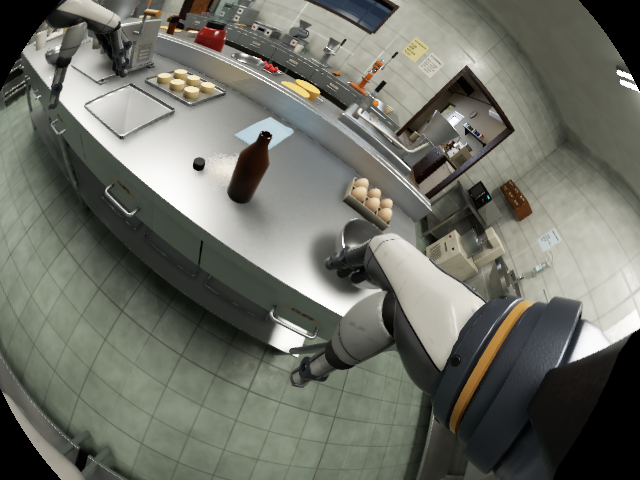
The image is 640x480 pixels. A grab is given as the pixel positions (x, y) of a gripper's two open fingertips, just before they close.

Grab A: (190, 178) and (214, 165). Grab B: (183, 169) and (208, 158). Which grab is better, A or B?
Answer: B

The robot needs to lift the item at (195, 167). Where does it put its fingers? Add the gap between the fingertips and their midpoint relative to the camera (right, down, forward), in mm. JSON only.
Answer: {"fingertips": [[188, 165], [208, 167]], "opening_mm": 44, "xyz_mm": [-250, -151, 370]}

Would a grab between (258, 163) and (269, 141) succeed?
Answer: Yes

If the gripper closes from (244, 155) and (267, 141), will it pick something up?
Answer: Yes

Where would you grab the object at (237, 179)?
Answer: [[247, 136], [277, 159]]

